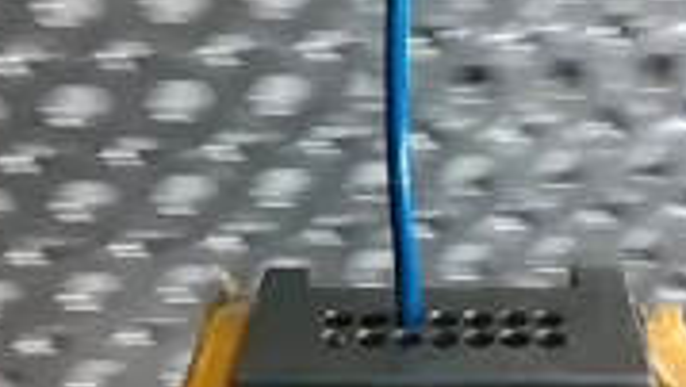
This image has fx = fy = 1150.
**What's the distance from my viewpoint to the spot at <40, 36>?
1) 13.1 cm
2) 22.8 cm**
2)

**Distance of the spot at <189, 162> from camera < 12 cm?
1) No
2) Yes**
1)

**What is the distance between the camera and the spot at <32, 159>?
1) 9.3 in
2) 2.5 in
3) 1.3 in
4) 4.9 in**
1)

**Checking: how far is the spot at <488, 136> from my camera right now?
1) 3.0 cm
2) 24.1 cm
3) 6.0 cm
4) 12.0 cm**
2)

